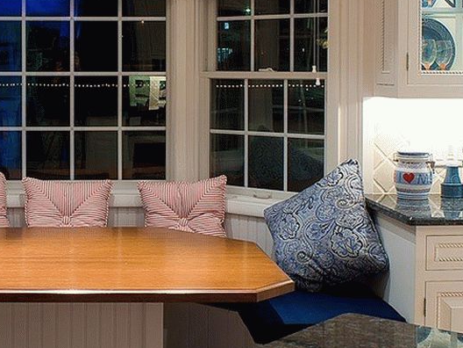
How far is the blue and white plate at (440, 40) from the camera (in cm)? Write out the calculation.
Edges: (437, 19), (437, 71)
Real span ≈ 21.6 cm
Apparent span = 71 - 19 = 52 px
Focal length ≈ 1110 px
Depth = focal length · real span / apparent span = 1110 · 21.6 / 52 = 461.1 cm
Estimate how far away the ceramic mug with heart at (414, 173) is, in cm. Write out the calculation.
Edges: (414, 151), (414, 201)
Real span ≈ 21.1 cm
Apparent span = 201 - 151 = 50 px
Depth = focal length · real span / apparent span = 1110 · 21.1 / 50 = 468.4 cm
